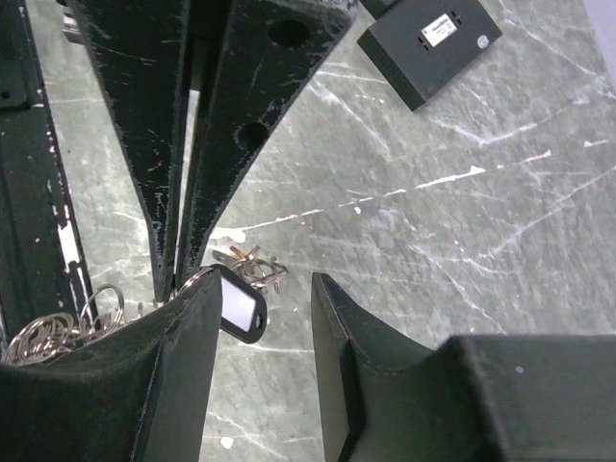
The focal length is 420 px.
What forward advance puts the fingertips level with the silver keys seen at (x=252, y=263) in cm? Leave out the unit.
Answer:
13.9
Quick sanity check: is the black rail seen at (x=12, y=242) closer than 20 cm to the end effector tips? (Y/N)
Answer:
N
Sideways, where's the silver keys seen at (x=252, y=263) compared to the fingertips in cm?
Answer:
left: 2.2
